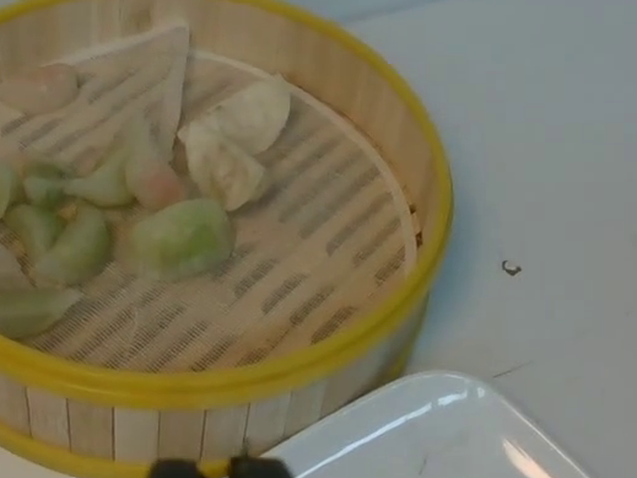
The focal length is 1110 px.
Question: which one closer to camera, point <77, 127> or point <343, 413>?
Answer: That would be point <343, 413>.

Question: What depth does the camera see point <147, 338> at?
Answer: 47.1cm.

Question: Give the depth of point <540, 398> relative to the camera.
Answer: Maybe 52.2cm.

Question: Could you estimate how far point <157, 344> is from the camera?
Answer: It's roughly 47.0cm from the lens.

Question: what is distance between point <415, 435> and point <343, 413>
Answer: I get 3.8cm.

Question: Is point <415, 435> nearer the camera than point <498, 151> is?
Answer: Yes

